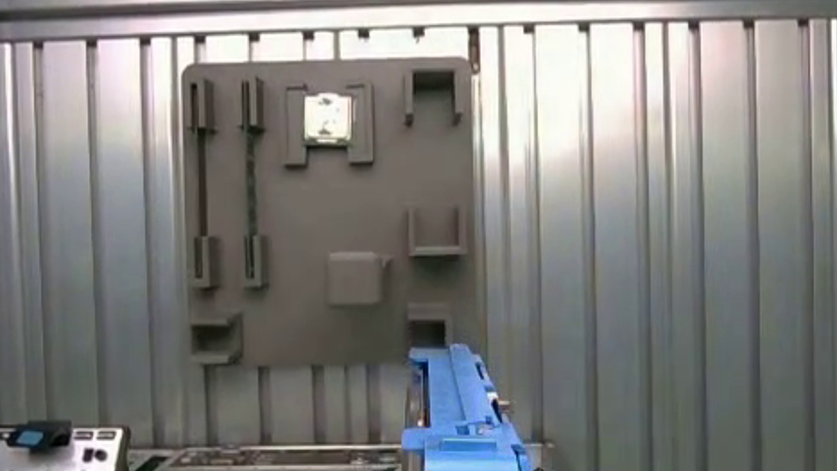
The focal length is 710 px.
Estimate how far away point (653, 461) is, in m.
0.516
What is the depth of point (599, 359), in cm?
51.5
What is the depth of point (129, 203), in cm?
51.6
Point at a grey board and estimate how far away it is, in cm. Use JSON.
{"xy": [330, 215], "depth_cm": 50.6}
